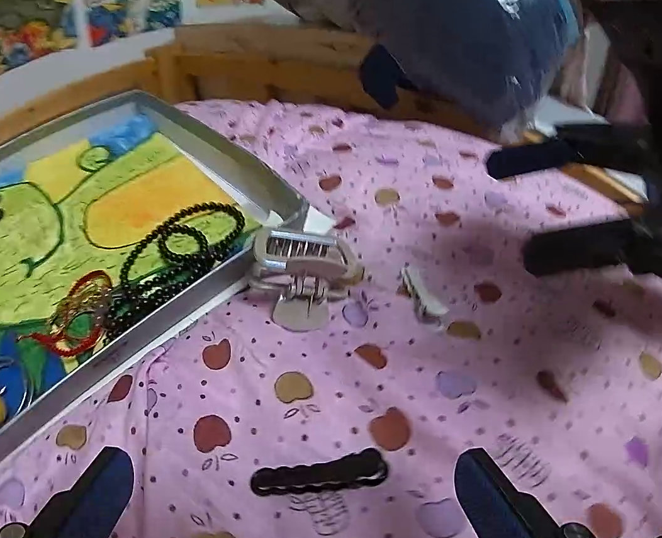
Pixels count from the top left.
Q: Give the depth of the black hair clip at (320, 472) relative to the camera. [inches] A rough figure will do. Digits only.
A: 6
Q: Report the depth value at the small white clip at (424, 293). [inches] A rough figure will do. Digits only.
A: 9
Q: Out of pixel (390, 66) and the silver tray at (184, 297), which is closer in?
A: silver tray at (184, 297)
